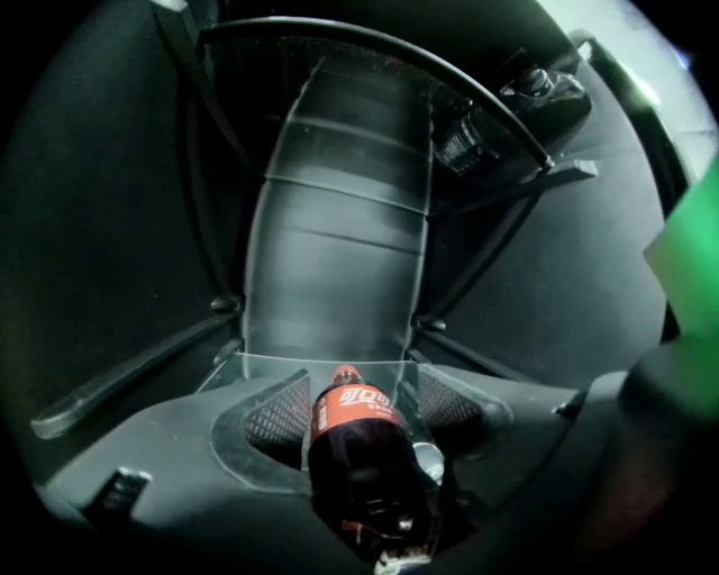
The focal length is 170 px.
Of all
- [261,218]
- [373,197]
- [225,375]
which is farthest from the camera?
[373,197]

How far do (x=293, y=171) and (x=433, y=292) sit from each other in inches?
11.62

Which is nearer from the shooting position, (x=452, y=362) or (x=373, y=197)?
(x=452, y=362)

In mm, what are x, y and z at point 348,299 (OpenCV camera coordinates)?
(-20, 20, 268)

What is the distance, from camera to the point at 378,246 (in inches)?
10.67

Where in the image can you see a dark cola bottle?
[357,441]

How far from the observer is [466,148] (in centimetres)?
15.6

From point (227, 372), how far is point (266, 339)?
0.249 feet

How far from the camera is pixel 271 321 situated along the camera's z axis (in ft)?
0.791

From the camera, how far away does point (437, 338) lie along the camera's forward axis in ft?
0.787

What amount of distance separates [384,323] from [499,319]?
0.175 meters

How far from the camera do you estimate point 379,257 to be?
0.273 meters

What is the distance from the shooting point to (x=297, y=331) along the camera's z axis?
9.93 inches

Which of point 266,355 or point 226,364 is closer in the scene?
point 226,364

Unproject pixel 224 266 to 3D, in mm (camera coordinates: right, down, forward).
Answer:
(-163, -24, 170)

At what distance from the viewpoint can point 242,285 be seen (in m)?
0.218

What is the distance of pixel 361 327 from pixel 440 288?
0.143 metres

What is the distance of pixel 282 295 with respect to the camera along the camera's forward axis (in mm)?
243
